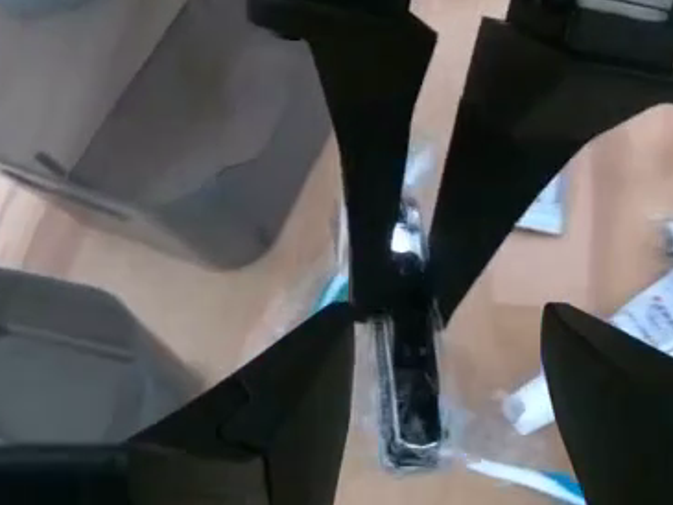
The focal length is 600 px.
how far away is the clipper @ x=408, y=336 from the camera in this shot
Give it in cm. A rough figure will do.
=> 13 centimetres from the camera.
